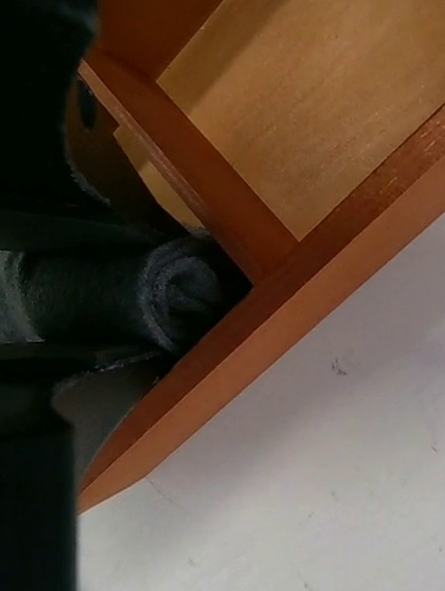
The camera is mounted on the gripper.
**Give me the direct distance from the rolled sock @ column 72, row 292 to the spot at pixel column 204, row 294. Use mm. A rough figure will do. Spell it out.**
Thirty millimetres

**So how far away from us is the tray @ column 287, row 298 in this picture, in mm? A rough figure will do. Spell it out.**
One hundred one millimetres

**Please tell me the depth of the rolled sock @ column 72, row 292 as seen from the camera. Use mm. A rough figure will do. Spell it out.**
One hundred twenty-six millimetres

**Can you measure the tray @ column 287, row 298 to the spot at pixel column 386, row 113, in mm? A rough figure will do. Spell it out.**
Sixty-nine millimetres

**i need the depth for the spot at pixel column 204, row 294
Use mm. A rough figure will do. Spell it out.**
One hundred twenty-six millimetres

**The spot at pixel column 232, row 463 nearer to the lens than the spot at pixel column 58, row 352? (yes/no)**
No

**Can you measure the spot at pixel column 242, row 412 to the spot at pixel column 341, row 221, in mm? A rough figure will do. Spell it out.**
Eighty-one millimetres

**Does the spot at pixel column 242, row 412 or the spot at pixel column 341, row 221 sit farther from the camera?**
The spot at pixel column 242, row 412

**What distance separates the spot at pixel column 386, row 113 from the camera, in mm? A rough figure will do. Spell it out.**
One hundred forty-one millimetres

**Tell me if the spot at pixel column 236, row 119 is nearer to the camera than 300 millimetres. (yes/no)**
Yes

